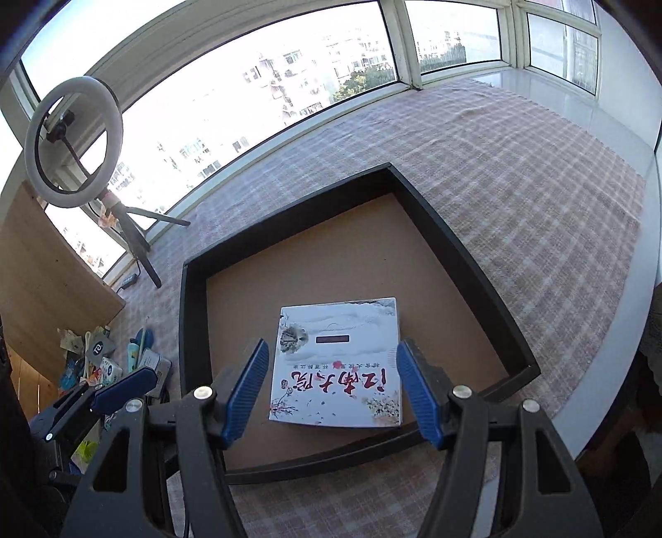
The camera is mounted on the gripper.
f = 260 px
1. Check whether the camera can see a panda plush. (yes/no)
no
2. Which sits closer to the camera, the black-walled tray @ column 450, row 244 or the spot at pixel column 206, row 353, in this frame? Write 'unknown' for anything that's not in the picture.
The black-walled tray @ column 450, row 244 is the nearer one.
